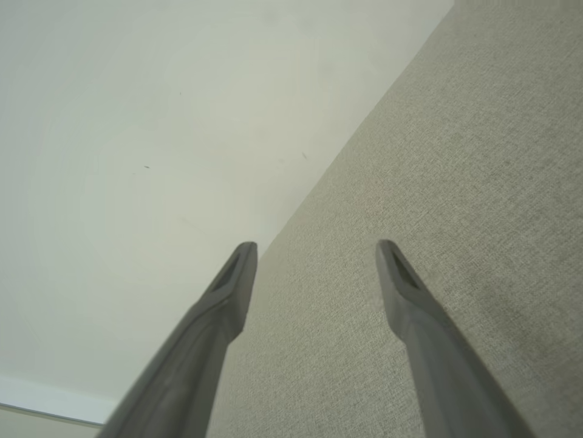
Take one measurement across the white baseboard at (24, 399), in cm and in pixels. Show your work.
True size ≈ 9.3 cm
Endpoints: (22, 411), (28, 381)
Apparent size = √((28 − 22)² + (411 − 381)²) = 31 px
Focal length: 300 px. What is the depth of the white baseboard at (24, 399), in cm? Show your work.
Depth = focal length × true size ÷ apparent size = 300 × 9.3 ÷ 31 = 90.0 cm
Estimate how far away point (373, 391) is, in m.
0.18
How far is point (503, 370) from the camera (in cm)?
13.3
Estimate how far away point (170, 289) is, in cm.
76.6
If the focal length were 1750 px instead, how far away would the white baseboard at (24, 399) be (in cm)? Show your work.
Depth = focal length × true size ÷ apparent size = 1750 × 9.3 ÷ 31 = 525.0 cm
